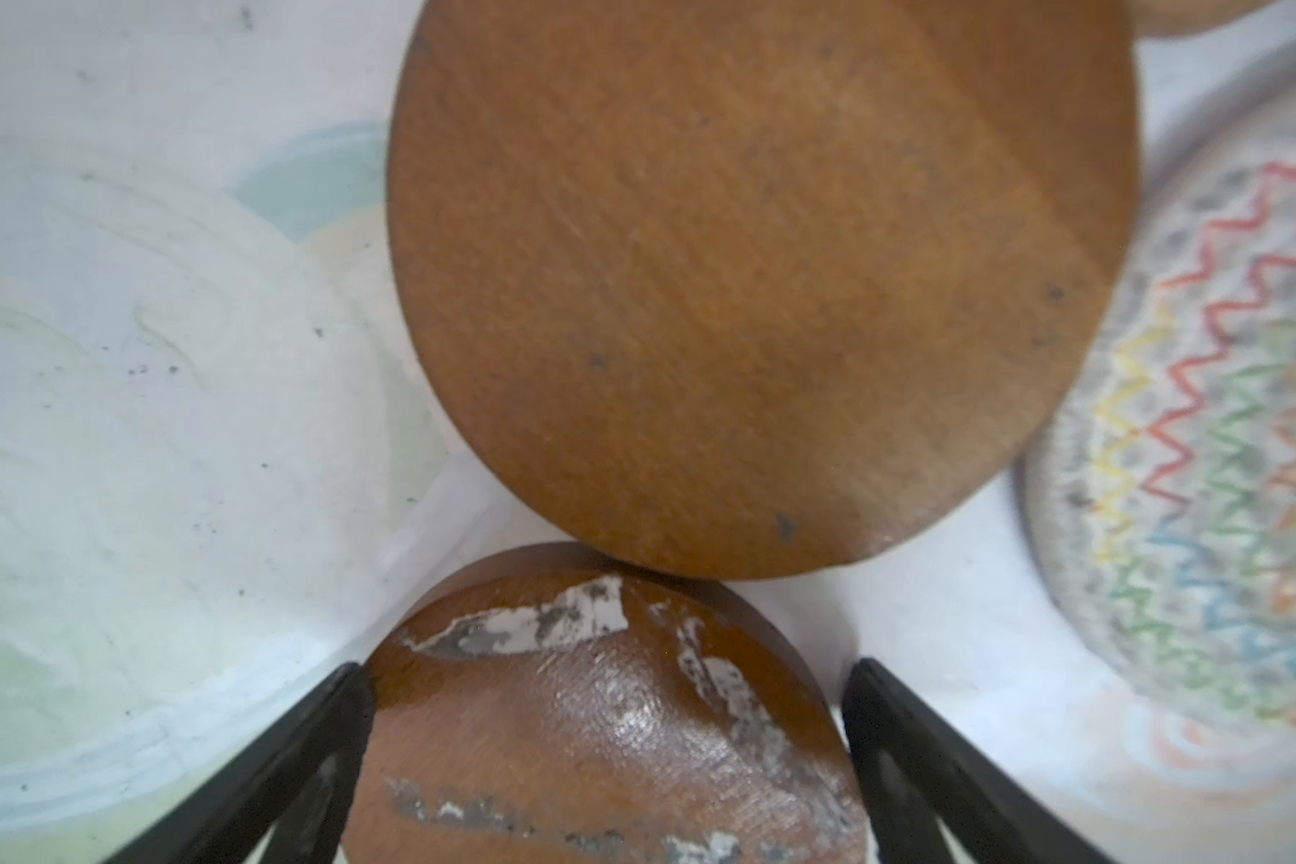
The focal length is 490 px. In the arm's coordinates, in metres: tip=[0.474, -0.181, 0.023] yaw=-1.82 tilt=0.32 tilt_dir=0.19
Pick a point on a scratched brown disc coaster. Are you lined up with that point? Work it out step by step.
Scratched brown disc coaster: pixel (594, 733)
Going straight down, the gripper lands at: (606, 697)
Gap right in the image ≈ -0.002 m
Gap up in the image ≈ -0.004 m
Image right, in the arm's axes = (cos(yaw), sin(yaw)) = (cos(-1.82), sin(-1.82)) = (-0.247, -0.969)
Image up, in the arm's axes = (-sin(yaw), cos(yaw)) = (0.969, -0.247)
Move = gap right * image right + gap up * image up = -0.002 * (-0.247, -0.969) + (-0.004) * (0.969, -0.247) = (-0.003, 0.003) m
Target = tip + move = (0.474, -0.181) + (-0.003, 0.003) = (0.471, -0.178) m
Length of the move = sqrt((-0.003)^2 + 0.003^2) = 0.004 m
Lined up (within 0.02 m)? 0.004 < 0.02, so yes
